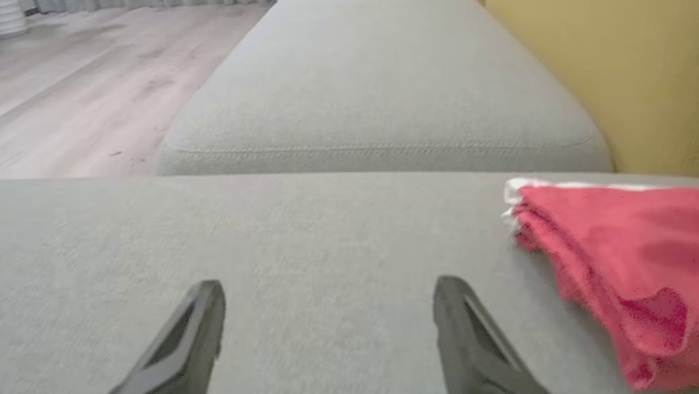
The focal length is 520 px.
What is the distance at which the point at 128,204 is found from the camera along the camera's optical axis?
15.72 inches

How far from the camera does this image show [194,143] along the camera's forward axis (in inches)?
24.55

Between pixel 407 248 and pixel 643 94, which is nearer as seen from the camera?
pixel 407 248

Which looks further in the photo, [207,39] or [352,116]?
[207,39]

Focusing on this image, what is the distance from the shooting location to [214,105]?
2.248 ft

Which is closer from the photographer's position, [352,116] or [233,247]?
[233,247]

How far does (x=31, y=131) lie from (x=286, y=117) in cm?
138.1

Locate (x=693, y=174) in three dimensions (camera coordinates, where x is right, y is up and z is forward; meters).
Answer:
(0.355, 0.022, 0.556)

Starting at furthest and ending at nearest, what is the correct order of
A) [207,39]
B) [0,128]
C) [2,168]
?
[207,39] > [0,128] > [2,168]

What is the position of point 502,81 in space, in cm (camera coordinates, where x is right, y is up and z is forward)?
(20.0, 15.0, 71.8)

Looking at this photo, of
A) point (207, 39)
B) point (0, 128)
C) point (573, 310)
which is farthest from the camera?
point (207, 39)

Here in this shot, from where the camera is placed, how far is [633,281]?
230mm

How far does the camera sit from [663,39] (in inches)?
22.57

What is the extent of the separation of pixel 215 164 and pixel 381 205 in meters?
0.29

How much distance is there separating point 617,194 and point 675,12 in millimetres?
357

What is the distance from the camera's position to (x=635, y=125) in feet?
2.01

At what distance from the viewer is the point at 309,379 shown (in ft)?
0.77

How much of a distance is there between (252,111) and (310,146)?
103mm

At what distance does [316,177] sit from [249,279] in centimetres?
17.3

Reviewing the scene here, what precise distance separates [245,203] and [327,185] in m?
0.07

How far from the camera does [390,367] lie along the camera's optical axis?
241mm

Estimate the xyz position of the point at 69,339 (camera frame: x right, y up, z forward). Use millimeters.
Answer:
(-147, -74, 257)

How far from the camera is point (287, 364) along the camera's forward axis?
24.1 centimetres
